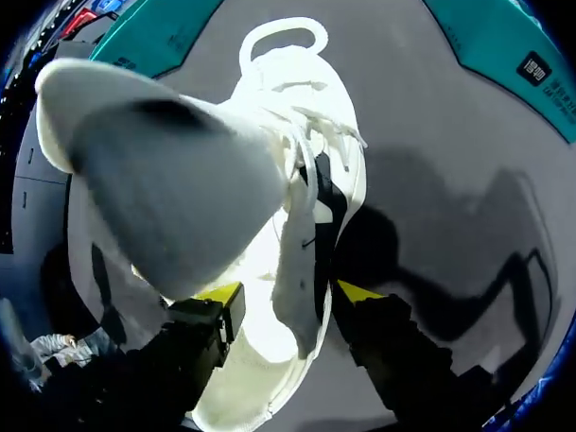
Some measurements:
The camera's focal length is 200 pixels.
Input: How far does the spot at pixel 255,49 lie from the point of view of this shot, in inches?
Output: 7.5 in.
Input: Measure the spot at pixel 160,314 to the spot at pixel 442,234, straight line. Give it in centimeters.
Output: 35.5 cm.
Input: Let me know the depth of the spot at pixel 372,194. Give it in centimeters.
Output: 15.6 cm.
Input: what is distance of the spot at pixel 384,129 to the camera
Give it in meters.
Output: 0.153 m.
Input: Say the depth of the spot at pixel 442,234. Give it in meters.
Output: 0.137 m.
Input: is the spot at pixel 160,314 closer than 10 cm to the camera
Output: No.
